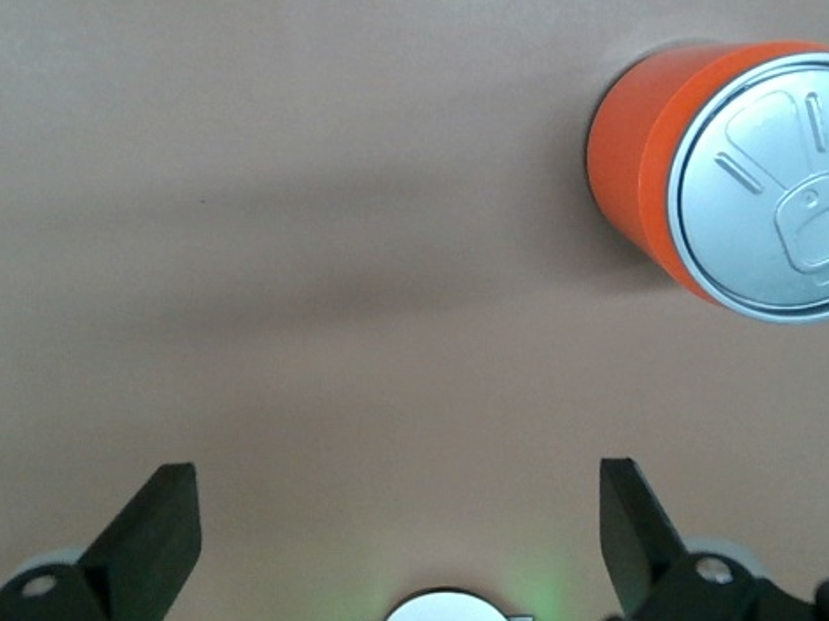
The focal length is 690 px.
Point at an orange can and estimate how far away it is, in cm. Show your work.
Pixel: (771, 170)
Edges: (765, 43), (765, 318)
Size in the image = 318 − 43 = 275 px
True size ≈ 17.1 cm
Distance from the camera = focal length × true size ÷ size in the image = 690 × 17.1 ÷ 275 = 42.9 cm
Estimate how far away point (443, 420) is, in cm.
66.9
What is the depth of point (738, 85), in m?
0.402
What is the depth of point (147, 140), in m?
0.607
